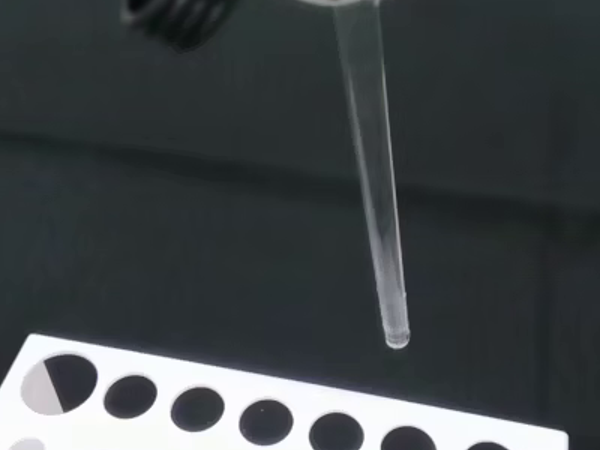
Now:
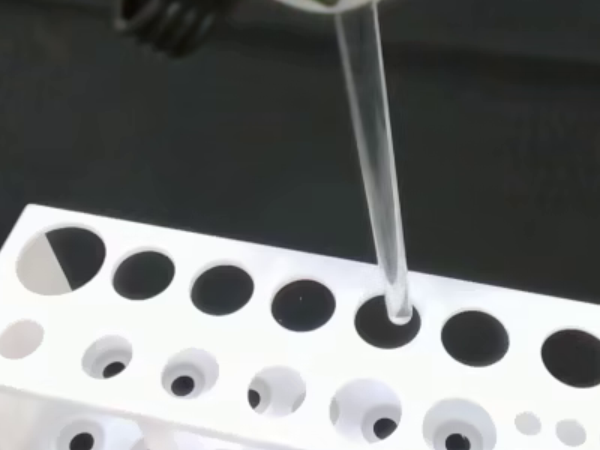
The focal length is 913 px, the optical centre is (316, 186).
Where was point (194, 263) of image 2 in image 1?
[174, 386]
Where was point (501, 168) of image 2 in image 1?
[437, 292]
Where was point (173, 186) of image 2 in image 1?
[149, 307]
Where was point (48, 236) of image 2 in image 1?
[46, 362]
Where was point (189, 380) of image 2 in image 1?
out of view
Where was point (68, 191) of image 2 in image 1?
[55, 312]
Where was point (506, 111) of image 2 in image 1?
[441, 240]
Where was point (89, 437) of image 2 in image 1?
out of view
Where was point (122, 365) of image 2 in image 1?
out of view
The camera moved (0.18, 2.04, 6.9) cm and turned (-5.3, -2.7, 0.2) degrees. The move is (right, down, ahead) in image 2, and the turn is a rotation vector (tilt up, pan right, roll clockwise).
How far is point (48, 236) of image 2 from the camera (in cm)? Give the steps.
Match in image 1: (46, 362)
Lens distortion: small
Corrected for the turn = (46, 362) rotated by (5.3, 2.7, -0.2) degrees = (96, 275)
Parallax in x = 96 - 48 = 48 px
Pixels from centre = 96 - 316 = -220 px
Depth = (focal length * move right - pixels from centre * move ahead) / parallax = (913 * 0.18 - (-220) * 6.9) / 48 = (164.34 - (-1518)) / 48 = 1682.34 / 48 = 35.0 cm
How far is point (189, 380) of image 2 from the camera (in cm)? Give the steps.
Match in image 1: out of view, so can't triangulate
Depth ~ 39.2 cm
